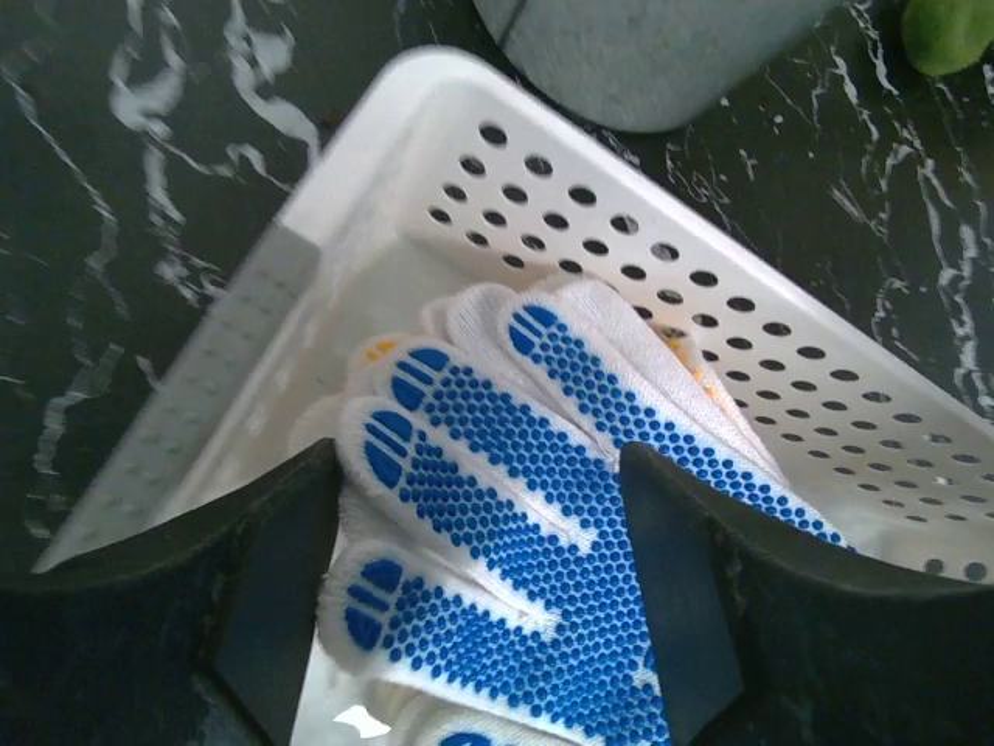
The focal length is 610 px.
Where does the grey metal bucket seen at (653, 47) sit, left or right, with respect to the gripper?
right
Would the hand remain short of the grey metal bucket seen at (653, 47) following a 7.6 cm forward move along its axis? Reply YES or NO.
YES
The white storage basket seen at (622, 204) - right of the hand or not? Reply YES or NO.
YES
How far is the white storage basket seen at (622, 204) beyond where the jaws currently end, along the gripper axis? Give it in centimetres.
6.0
